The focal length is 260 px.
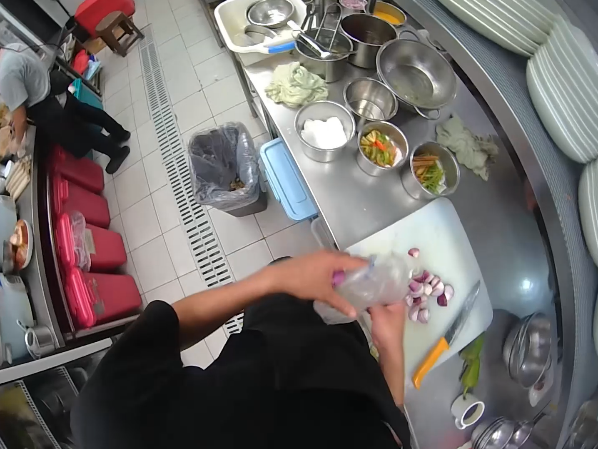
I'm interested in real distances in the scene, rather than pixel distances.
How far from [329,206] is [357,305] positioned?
29.6cm

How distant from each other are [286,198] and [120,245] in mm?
1245

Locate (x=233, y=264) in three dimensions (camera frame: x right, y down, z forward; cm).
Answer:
(-38.0, 23.2, 145.9)

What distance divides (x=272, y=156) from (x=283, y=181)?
121mm

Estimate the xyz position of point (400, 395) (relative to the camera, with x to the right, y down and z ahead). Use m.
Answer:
(0.183, 0.293, 0.349)

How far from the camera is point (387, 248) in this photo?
1.881ft

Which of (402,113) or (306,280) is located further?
(402,113)

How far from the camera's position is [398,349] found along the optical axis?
1.177ft

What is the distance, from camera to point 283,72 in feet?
2.20

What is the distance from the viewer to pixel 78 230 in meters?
0.97

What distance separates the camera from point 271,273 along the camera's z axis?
0.35m

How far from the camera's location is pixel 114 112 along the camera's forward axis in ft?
5.49

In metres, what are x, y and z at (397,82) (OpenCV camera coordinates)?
(0.297, -0.417, 0.640)

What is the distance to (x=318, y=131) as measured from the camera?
24.91 inches

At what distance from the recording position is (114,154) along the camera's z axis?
60.45 inches

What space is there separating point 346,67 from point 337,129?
22.6 cm

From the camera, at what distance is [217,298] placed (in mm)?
336

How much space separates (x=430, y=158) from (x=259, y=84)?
52.5 centimetres

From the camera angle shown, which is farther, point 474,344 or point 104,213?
point 104,213

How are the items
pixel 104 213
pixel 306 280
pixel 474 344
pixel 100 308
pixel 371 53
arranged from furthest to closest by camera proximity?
pixel 104 213 → pixel 100 308 → pixel 371 53 → pixel 474 344 → pixel 306 280

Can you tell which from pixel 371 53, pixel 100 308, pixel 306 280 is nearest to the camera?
pixel 306 280

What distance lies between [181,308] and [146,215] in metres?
1.50

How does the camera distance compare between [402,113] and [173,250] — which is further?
[173,250]
